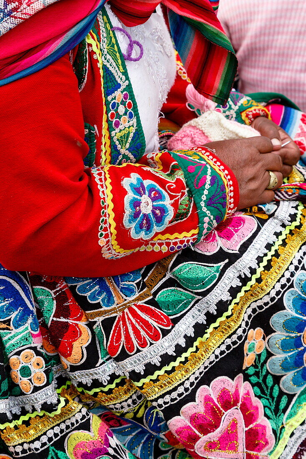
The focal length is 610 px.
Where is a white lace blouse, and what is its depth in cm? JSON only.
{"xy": [148, 69], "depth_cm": 104.0}
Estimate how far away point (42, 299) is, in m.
1.000
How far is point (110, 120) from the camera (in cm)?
97.5
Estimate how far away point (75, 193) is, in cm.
89.6
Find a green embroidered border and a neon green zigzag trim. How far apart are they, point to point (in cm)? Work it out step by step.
Green embroidered border: pixel (115, 96), depth ~ 97.1 cm
Neon green zigzag trim: pixel (230, 308), depth ~ 103.3 cm
Offset across the image ~ 39.3 cm
Depth offset = 103.3 - 97.1 = 6.2 cm
Total distance = sqrt(offset across the image**2 + depth offset**2) = sqrt(39.3**2 + 6.2**2) = 39.8 cm
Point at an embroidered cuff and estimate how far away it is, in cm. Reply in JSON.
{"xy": [208, 186], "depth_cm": 102.7}
